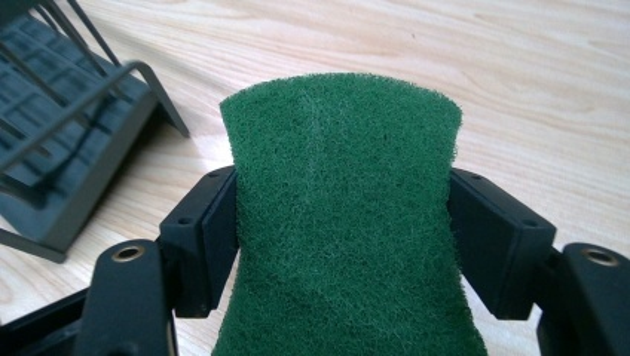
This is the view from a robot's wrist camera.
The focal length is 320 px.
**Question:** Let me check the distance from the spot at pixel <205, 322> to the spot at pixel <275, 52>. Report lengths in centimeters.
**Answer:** 17.6 centimeters

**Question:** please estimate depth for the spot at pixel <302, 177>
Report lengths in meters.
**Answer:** 0.088 meters

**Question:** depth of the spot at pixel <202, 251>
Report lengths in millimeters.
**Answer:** 69 millimeters

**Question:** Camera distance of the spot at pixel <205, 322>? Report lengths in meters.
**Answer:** 0.142 meters

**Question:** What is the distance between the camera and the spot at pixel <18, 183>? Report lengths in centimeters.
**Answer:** 14.3 centimeters

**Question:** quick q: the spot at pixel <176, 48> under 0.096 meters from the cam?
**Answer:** no

